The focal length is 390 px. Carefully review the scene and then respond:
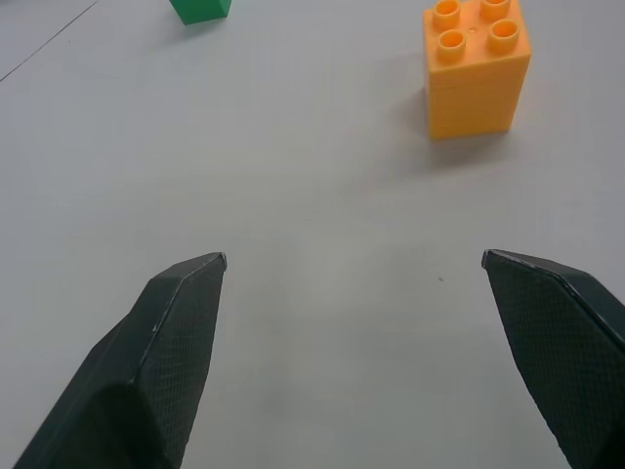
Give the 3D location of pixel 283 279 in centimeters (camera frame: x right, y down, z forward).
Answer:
(-1.0, 1.5, 13.2)

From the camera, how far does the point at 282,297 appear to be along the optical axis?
12.8 cm

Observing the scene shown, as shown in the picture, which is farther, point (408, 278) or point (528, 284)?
point (408, 278)

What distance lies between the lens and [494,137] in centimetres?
14.0

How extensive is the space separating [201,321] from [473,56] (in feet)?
0.374

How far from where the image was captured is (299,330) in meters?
0.121

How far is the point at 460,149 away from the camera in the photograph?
0.140 metres

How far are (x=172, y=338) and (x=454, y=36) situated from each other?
124 millimetres

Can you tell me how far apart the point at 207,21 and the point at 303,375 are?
0.212 m

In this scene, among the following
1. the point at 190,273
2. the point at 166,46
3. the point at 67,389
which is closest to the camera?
the point at 67,389

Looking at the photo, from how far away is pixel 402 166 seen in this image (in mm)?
145

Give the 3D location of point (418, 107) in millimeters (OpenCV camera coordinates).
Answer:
(43, -52, 155)

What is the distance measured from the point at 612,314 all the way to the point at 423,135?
101mm

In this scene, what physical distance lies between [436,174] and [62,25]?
0.302 m

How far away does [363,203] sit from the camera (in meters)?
0.142

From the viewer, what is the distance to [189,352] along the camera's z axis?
0.073 metres

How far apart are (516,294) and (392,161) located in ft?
0.252

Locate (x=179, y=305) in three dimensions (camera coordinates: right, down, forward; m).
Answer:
(-0.024, 0.012, 0.069)

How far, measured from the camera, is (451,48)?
4.73 inches

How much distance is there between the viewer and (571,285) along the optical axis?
0.225ft

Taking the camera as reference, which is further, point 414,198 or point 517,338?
point 414,198

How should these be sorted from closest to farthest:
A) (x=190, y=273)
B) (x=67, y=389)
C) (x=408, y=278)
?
(x=67, y=389), (x=190, y=273), (x=408, y=278)

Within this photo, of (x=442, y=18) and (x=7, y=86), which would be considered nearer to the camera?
(x=442, y=18)
